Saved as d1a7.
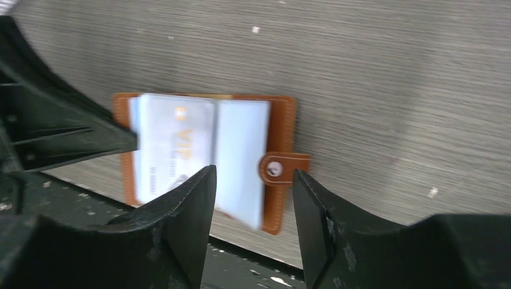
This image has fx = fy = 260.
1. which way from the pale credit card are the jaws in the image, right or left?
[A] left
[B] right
[B]
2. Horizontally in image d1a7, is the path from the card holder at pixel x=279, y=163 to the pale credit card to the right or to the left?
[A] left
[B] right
[A]
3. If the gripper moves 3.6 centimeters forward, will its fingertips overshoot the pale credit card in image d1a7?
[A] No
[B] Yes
[A]
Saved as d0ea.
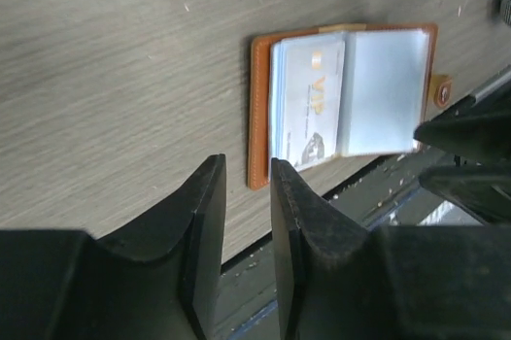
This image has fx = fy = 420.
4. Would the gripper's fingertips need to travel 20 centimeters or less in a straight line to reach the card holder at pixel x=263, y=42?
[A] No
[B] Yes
[B]
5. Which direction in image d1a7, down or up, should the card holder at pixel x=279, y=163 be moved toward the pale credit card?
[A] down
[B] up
[B]
